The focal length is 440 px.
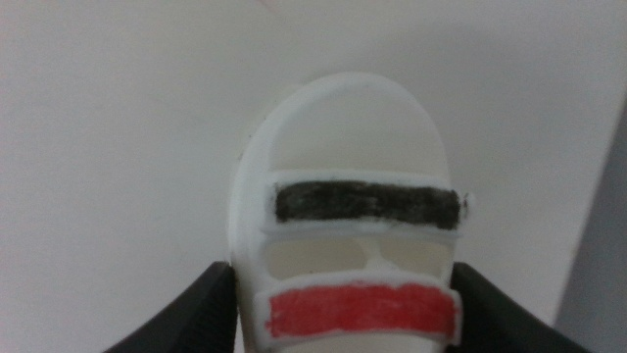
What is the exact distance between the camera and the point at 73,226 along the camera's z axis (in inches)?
5.08

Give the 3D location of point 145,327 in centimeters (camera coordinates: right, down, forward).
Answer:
(-3.0, 2.7, 8.2)

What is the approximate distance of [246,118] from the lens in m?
0.131

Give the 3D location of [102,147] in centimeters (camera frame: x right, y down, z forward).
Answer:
(-5.8, -0.9, 12.7)

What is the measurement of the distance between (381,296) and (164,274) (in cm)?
7.7

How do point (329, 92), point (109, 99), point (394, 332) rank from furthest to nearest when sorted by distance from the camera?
point (109, 99) > point (329, 92) > point (394, 332)

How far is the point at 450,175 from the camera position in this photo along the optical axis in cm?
14.0

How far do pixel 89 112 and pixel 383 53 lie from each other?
0.285 ft

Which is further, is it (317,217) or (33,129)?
(33,129)

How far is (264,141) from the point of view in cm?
11.0

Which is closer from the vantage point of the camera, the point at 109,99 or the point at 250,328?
the point at 250,328

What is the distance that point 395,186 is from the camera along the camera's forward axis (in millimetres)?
91

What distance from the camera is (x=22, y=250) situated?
5.05 inches

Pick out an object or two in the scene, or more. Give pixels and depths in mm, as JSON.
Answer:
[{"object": "black strap", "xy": [365, 205], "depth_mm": 89}, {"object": "red strap", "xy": [361, 313], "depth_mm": 82}, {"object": "thick white sole", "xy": [338, 127], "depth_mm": 102}, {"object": "plain white tabletop", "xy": [108, 147], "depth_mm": 127}]

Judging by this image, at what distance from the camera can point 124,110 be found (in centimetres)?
12.6

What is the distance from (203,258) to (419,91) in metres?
0.083

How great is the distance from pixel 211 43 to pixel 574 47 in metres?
0.113

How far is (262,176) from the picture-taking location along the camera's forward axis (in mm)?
102
